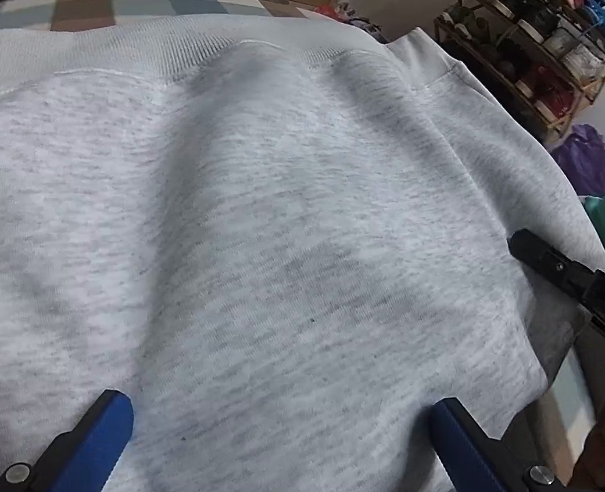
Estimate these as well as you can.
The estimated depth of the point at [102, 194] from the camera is 12.1 cm.
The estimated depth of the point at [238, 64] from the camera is 16.8 cm.
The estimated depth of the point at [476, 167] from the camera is 19.1 cm.
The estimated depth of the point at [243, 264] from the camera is 11.2 cm.
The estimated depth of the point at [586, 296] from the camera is 13.3 cm.
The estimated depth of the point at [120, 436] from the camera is 8.1 cm.
